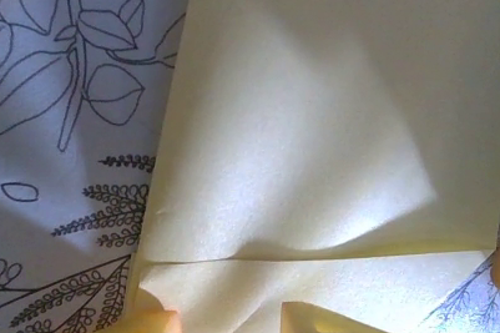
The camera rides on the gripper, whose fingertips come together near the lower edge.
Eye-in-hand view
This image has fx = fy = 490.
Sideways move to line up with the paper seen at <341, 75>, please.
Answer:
right by 2.1 centimetres
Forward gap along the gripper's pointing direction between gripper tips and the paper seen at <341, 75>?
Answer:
2.1 centimetres
